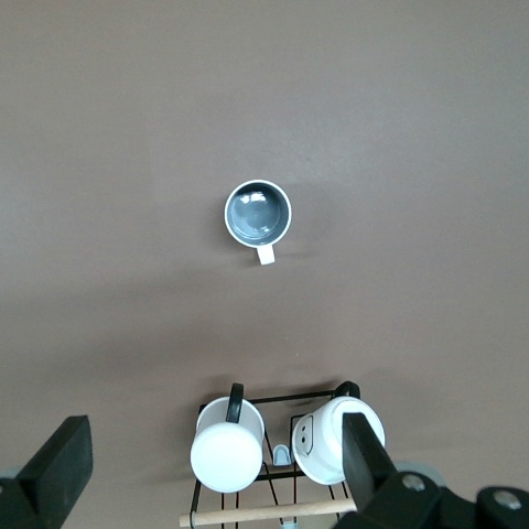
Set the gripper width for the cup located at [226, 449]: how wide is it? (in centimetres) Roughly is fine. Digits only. 8
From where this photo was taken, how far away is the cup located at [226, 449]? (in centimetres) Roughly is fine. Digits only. 51
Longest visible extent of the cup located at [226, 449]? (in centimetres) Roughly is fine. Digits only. 12
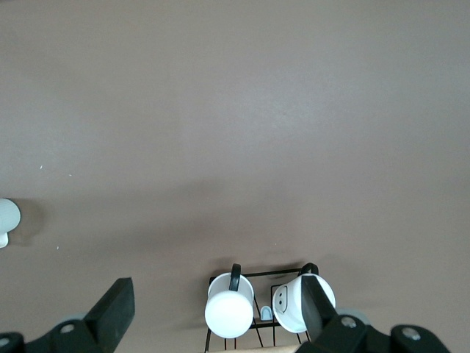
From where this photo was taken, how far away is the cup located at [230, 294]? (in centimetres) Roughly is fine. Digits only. 50
